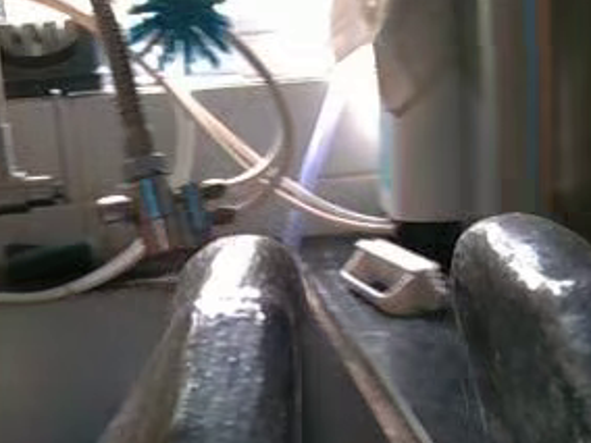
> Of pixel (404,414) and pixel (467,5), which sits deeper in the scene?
I think pixel (467,5).
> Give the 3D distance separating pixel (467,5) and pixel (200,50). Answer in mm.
147 millimeters
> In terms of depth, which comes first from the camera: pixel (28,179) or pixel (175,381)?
Looks like pixel (175,381).
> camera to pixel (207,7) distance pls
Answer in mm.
It's 445 millimeters away.
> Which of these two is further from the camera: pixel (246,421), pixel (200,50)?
That's pixel (200,50).
